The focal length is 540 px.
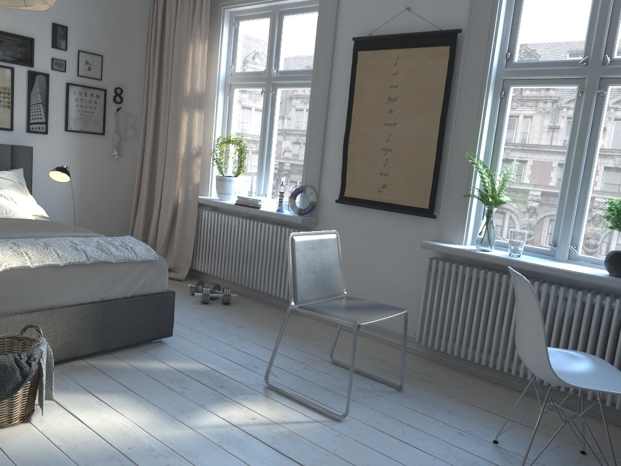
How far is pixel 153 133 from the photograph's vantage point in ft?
15.9

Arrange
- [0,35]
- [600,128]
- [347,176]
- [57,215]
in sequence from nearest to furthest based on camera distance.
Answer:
[600,128] → [347,176] → [0,35] → [57,215]

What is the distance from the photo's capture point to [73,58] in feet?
15.3

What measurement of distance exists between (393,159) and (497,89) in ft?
2.46

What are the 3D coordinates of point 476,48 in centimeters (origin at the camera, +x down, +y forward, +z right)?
(-113, 315, 97)

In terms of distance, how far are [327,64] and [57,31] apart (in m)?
2.40

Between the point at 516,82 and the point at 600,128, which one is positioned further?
the point at 516,82

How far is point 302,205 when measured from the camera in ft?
13.4

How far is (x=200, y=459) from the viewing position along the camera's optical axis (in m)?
2.06

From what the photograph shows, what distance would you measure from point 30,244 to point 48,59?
250 centimetres

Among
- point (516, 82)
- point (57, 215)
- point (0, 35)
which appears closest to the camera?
point (516, 82)

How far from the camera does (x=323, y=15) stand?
386 centimetres

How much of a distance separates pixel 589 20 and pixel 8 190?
158 inches

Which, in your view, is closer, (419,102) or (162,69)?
(419,102)

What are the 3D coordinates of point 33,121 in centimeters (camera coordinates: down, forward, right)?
(-101, 450, -232)

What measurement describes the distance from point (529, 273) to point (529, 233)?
0.25 m

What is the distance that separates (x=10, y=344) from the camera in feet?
7.65

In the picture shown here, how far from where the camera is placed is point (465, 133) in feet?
10.6

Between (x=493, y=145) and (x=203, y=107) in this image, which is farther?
(x=203, y=107)

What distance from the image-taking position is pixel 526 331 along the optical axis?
2111 millimetres

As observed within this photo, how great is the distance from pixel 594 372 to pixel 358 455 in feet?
3.38

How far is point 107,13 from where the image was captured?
190 inches

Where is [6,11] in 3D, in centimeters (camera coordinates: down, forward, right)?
(-182, 422, -238)
